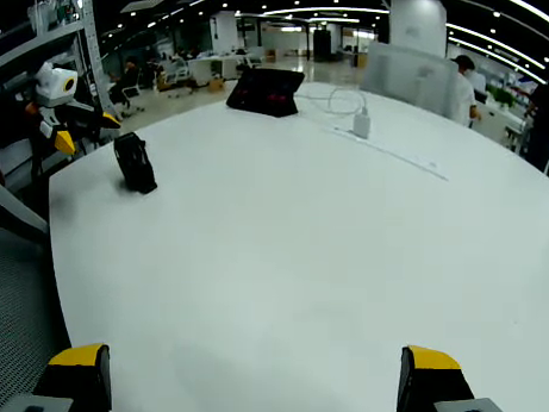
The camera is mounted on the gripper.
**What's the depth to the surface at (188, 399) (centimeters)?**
14.0 cm or so.

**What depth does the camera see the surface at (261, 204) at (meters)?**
Maybe 0.323 m.

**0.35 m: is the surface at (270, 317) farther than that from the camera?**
No

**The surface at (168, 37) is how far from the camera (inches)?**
Roughly 182.9 in from the viewpoint.

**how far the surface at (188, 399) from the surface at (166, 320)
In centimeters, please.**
Roughly 7.7 cm.

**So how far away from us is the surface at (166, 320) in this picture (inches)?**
About 7.7 in from the camera.

